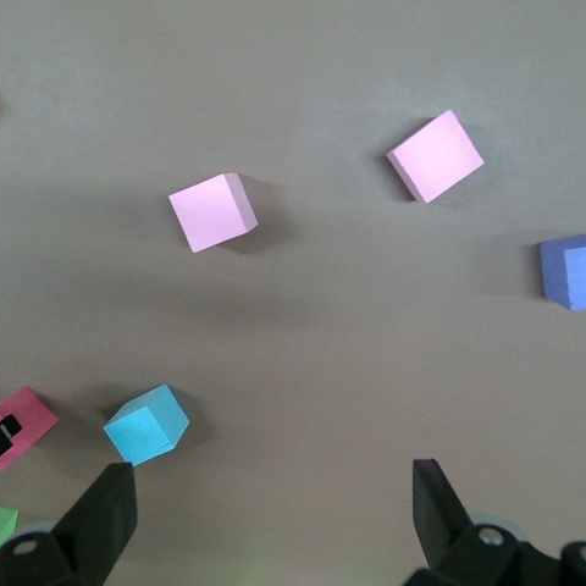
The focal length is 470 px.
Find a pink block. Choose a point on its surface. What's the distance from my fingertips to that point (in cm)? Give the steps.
Where the fingertips would meet: pixel (275, 466), depth ≈ 16.4 cm
Pink block: pixel (438, 155), depth ≈ 42.9 cm
Ahead = object depth - fingertip depth = 42.9 - 16.4 = 26.5 cm
Right of the fingertips ≈ 13.1 cm
Down from the fingertips ≈ -18.7 cm
Total distance = √(ahead² + right² + down²) = √(26.5² + 13.1² + (-18.7)²) = 35.0 cm
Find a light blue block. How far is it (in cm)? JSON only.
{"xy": [145, 430], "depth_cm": 51.9}
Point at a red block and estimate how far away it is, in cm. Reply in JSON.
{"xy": [33, 415], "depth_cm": 56.6}
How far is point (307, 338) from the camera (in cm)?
54.2
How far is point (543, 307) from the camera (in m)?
0.513
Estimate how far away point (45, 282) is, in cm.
54.9
